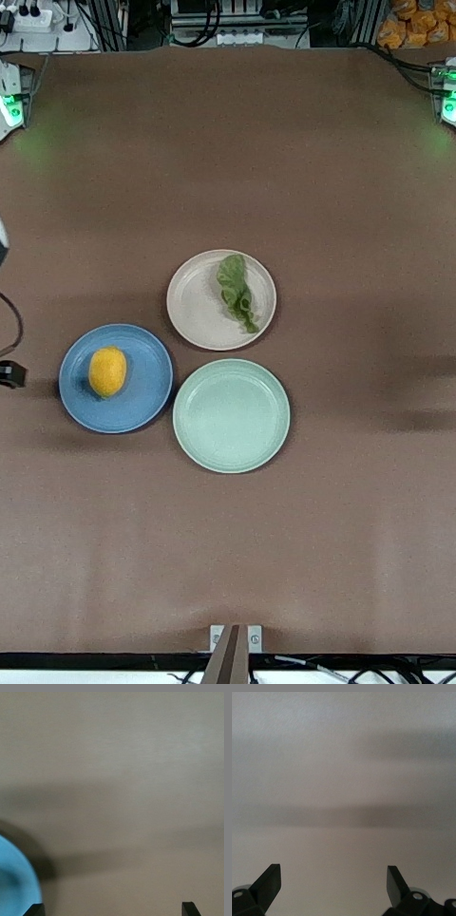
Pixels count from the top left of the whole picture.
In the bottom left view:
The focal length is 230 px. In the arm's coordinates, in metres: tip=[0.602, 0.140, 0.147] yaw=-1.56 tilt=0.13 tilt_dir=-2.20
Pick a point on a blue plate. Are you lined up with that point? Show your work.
Blue plate: at (11, 858)
Going straight down, the gripper lands at: (107, 843)
Error right in the image: about -0.123 m
Error up in the image: about -0.011 m
Image right, in the arm's axes = (cos(yaw), sin(yaw)) = (cos(-1.56), sin(-1.56)) = (0.011, -1.000)
Image up, in the arm's axes = (-sin(yaw), cos(yaw)) = (1.000, 0.011)
Move = error right * image right + error up * image up = -0.123 * (0.011, -1.000) + (-0.011) * (1.000, 0.011) = (-0.012, 0.123) m
Target = tip + move = (0.602, 0.140) + (-0.012, 0.123) = (0.590, 0.263) m
Distance to move = sqrt((-0.012)^2 + 0.123^2) = 0.124 m
Lined up (within 0.02 m)? 0.124 >= 0.02, so no
